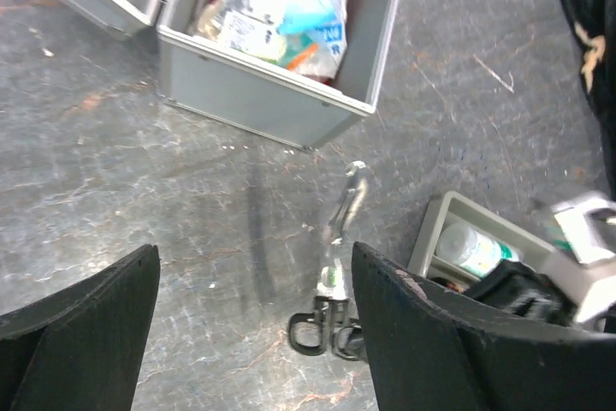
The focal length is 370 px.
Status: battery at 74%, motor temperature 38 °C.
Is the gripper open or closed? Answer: The gripper is open.
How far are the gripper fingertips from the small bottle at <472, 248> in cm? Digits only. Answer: 29.8
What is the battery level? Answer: 74%
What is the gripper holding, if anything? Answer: Nothing
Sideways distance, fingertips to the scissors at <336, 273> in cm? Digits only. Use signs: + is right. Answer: 5.8
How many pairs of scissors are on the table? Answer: One
